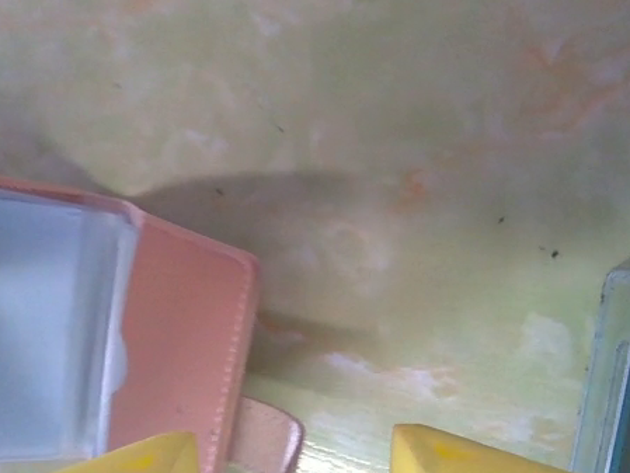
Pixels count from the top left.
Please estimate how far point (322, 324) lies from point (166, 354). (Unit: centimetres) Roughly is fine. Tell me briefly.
I get 5 centimeters.
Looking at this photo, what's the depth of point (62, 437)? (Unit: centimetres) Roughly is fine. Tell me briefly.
Its depth is about 20 centimeters.
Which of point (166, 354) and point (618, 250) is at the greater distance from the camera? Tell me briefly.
I'd go with point (166, 354).
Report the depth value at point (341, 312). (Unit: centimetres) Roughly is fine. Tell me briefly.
Around 18 centimeters.
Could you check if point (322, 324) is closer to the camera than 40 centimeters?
Yep
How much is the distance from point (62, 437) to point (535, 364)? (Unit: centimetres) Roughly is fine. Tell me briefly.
The distance is about 17 centimeters.
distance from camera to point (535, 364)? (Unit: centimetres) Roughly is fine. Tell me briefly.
16 centimeters.
